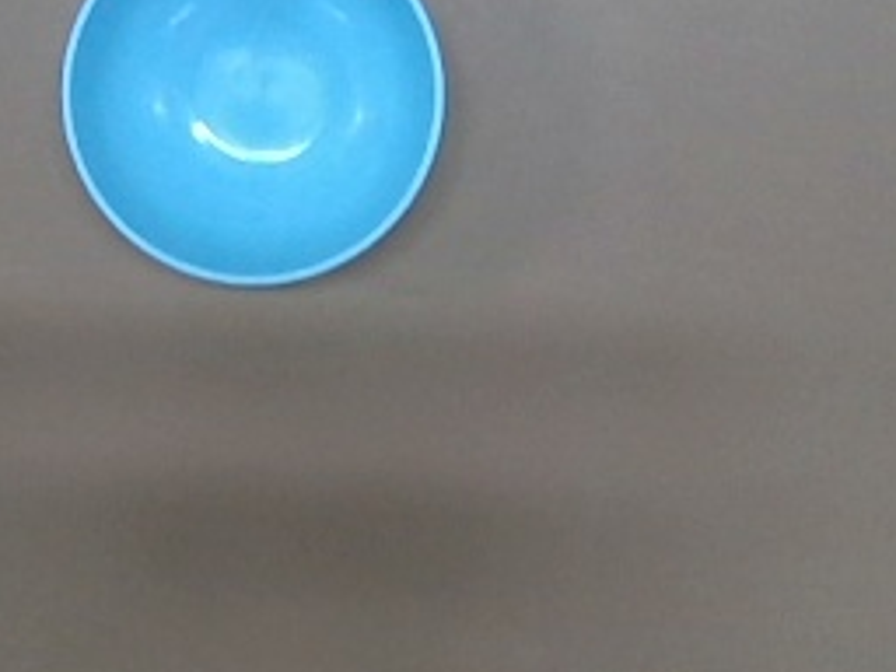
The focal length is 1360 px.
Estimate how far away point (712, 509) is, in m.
0.543
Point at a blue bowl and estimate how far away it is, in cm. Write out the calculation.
Position in the image: (250, 89)
Edge pixels: (64, 94), (442, 94)
Apparent size = 442 - 64 = 378 px
True size ~ 13.5 cm
Distance from the camera = focal length * true size / apparent size = 1360 * 13.5 / 378 = 48.6 cm
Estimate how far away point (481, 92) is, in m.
0.528
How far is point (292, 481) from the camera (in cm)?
54.9
